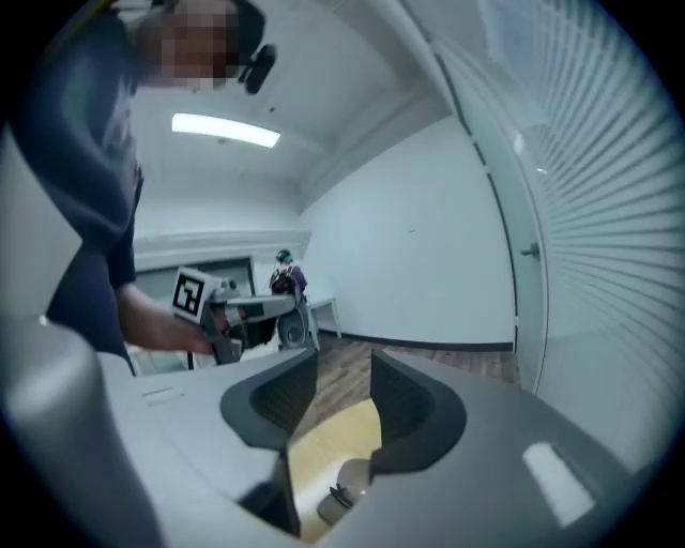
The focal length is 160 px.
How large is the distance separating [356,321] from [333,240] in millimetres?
1368

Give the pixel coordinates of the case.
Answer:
(346, 503)

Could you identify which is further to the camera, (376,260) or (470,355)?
(376,260)

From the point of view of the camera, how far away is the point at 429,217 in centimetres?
152.3

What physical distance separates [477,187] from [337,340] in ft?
9.20

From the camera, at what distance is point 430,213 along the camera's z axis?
4.941ft

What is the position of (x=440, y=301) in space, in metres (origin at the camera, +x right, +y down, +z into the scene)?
(1.026, 0.310, 1.552)

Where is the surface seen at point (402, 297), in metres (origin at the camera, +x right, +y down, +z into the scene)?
(0.717, 0.301, 1.874)

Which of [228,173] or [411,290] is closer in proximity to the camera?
[411,290]

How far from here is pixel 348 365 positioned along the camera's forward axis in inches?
71.60

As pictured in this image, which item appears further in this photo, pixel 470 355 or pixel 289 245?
pixel 289 245

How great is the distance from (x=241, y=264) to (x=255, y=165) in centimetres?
193.7

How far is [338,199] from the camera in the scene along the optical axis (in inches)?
95.99

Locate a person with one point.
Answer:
(283, 269)

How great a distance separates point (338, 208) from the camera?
2463mm

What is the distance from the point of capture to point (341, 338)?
8.818 feet

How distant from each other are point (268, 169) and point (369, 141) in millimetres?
2030

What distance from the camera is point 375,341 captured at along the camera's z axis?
2241 millimetres

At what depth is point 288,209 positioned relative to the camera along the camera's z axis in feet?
10.55
